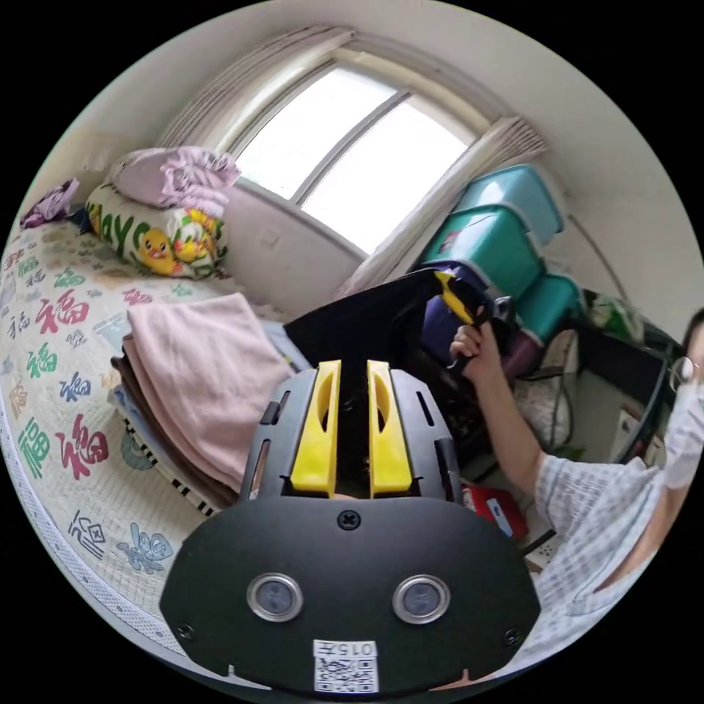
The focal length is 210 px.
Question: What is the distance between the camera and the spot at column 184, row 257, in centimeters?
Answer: The depth is 67.0 cm.

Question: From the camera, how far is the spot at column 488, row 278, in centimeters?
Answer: I'd say 64.6 cm.

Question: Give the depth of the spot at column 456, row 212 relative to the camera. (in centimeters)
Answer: Somewhere near 83.1 cm.

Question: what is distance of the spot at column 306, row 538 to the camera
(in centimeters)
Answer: Depth: 4.0 cm.

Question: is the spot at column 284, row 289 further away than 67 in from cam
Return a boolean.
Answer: False

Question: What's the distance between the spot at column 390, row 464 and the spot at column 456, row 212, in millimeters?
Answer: It's about 1216 mm.

